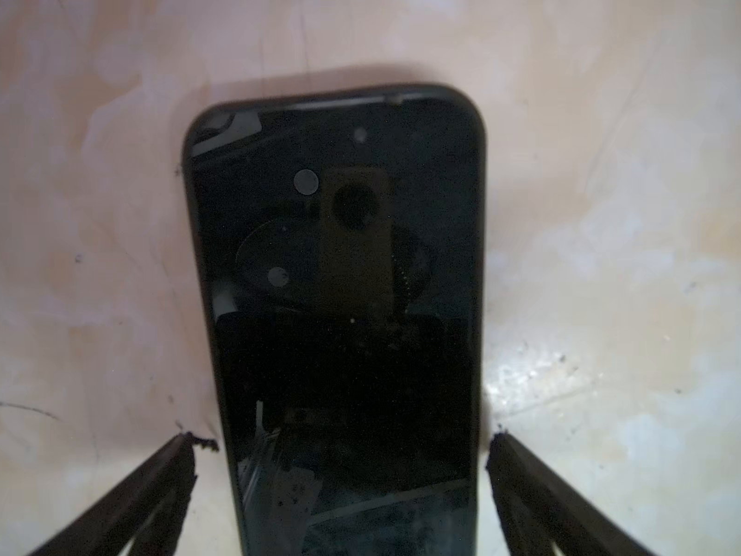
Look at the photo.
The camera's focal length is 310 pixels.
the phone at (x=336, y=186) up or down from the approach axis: up
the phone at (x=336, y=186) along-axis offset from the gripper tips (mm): 20
